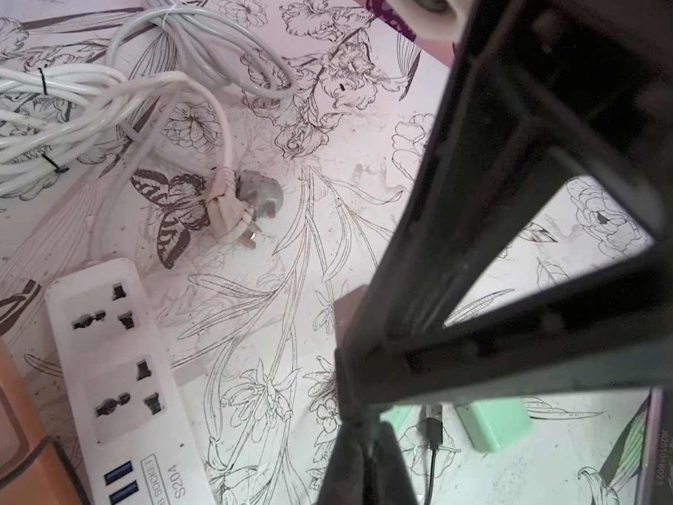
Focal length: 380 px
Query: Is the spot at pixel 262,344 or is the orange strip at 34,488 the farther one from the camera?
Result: spot at pixel 262,344
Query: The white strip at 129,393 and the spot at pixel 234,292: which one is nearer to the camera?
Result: white strip at 129,393
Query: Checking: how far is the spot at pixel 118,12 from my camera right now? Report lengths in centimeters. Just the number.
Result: 39.8
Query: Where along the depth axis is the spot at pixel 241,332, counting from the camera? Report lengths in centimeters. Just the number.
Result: 28.5
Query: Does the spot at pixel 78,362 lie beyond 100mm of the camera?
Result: yes
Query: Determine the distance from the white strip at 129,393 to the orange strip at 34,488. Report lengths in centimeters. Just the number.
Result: 5.1
